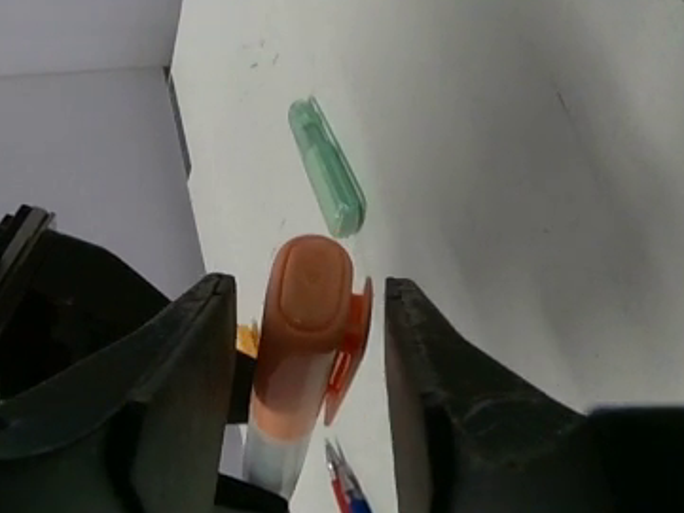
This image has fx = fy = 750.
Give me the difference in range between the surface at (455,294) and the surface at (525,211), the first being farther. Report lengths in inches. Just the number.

2.0

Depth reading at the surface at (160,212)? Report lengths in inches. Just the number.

30.8

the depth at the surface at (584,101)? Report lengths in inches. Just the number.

8.2

